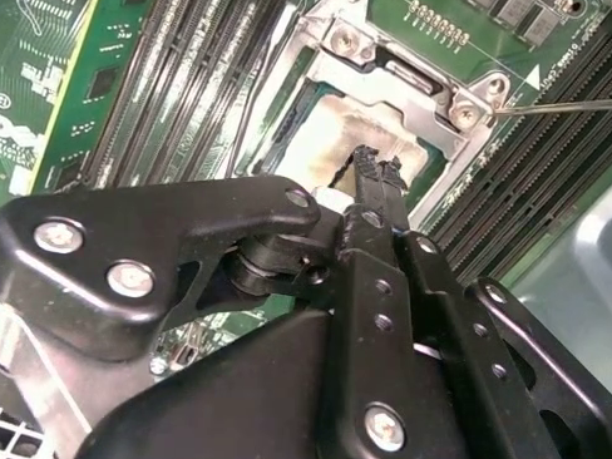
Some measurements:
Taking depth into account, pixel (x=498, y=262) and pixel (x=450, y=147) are 6.0 cm apart.
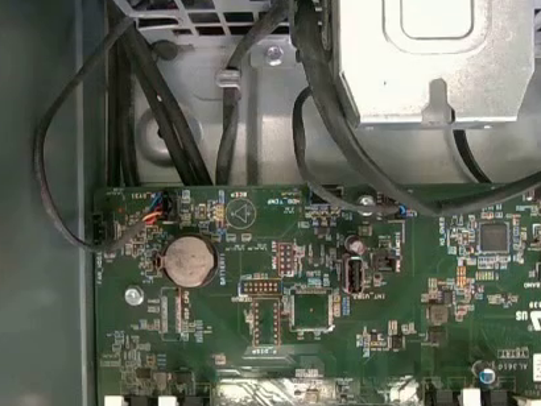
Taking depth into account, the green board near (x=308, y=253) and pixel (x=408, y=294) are 4.4 cm apart.
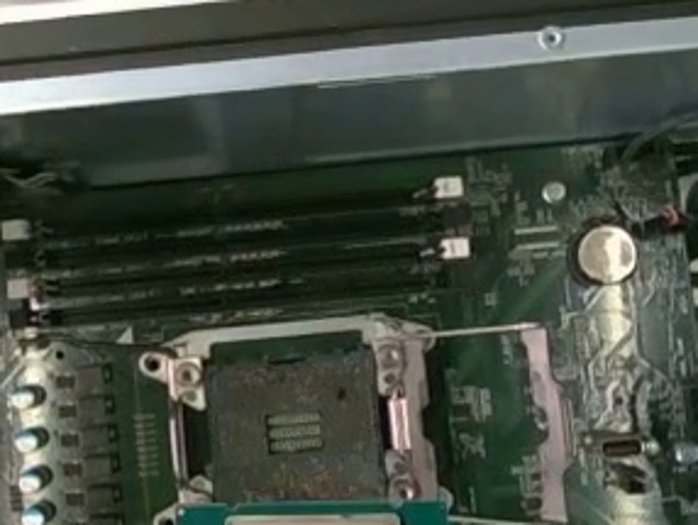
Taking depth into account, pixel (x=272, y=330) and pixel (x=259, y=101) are 11.0 cm apart.
